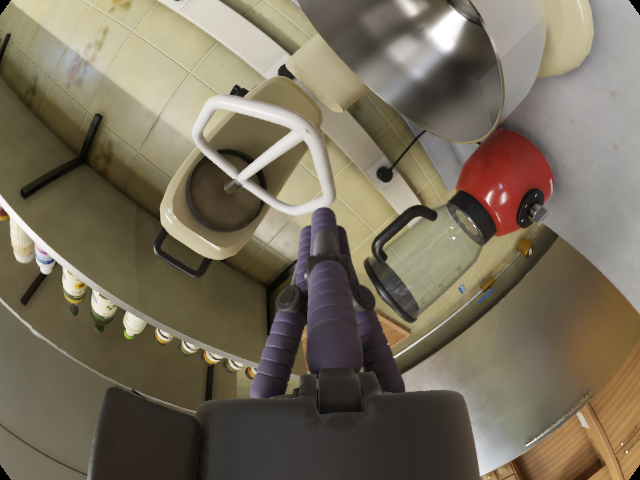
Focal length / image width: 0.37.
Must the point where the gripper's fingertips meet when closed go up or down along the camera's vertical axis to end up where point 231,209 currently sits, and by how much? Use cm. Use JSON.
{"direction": "up", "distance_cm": 3.3}

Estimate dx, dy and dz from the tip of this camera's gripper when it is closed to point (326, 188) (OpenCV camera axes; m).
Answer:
(0.002, -0.031, 0.012)

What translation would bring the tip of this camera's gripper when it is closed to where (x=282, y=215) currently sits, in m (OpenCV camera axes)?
(-0.099, -0.062, 0.468)

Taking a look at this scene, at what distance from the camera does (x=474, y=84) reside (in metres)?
0.169

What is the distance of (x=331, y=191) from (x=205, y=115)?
9.5 cm

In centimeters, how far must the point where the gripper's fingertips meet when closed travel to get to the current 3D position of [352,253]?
58.9

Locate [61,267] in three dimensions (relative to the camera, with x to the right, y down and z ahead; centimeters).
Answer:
(-86.9, 9.2, 44.2)

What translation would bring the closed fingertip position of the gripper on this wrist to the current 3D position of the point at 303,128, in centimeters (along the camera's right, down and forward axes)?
(-1.0, -5.3, -2.7)

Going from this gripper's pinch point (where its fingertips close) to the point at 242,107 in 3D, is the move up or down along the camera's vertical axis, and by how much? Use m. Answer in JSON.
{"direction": "up", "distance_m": 0.068}

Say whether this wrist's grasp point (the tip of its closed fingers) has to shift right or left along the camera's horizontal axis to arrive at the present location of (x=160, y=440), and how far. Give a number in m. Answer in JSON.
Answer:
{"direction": "left", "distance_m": 0.032}

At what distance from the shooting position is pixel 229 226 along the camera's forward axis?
0.245m

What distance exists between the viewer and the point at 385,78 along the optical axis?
0.217 metres

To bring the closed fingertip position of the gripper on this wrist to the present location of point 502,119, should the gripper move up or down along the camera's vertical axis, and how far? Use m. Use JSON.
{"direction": "up", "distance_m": 0.071}

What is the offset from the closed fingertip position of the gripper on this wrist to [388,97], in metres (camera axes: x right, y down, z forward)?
(0.074, -0.158, 0.091)

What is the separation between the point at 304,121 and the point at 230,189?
128mm

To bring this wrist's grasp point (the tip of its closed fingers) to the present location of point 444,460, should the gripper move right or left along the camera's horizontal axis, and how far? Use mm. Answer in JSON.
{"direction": "right", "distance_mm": 20}

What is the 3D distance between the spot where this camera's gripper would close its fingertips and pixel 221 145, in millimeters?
188

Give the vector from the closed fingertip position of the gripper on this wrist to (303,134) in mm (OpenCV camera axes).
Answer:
(-10, -50, -24)

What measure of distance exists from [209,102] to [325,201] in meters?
0.098

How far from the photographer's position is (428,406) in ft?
0.109
